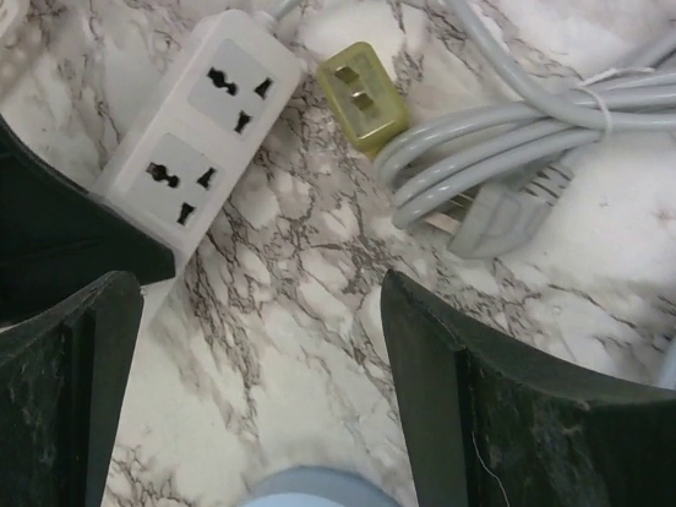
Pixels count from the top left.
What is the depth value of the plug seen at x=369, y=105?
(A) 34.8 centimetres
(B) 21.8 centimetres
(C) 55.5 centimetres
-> (B)
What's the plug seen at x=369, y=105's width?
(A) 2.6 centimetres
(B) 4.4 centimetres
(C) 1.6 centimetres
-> (A)
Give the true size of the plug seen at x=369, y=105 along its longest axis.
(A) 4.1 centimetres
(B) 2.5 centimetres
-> (A)
